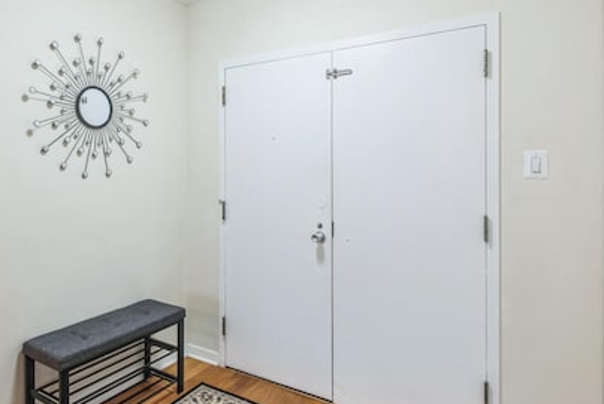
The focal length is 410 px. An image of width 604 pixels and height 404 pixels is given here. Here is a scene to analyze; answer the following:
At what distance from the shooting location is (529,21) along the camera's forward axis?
196cm

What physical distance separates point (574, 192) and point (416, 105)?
768 mm

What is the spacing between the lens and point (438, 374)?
222 centimetres

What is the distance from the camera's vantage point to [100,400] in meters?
2.32

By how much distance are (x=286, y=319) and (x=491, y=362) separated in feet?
3.59

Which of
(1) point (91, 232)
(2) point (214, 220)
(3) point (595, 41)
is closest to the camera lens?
(3) point (595, 41)

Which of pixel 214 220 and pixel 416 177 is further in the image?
pixel 214 220

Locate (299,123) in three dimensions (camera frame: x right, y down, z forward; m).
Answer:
(-0.03, -0.48, 2.48)

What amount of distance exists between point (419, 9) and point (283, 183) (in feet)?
3.92

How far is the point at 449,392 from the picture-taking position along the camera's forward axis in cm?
221

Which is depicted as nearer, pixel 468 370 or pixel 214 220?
pixel 468 370

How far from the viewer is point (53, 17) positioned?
1936 millimetres

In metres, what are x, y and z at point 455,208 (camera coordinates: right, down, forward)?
(0.73, 0.02, 2.14)

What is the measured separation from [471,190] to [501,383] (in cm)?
89

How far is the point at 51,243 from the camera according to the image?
2.01 meters

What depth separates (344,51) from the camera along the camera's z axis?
232 cm

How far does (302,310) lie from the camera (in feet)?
8.39

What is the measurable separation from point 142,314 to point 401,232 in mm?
1512

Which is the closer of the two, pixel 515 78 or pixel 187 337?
pixel 515 78

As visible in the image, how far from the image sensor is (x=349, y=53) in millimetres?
2310

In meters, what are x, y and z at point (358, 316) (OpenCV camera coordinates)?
(0.29, 0.62, 2.40)

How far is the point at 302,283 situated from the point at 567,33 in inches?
70.0

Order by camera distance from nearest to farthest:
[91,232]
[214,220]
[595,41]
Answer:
[595,41] → [91,232] → [214,220]
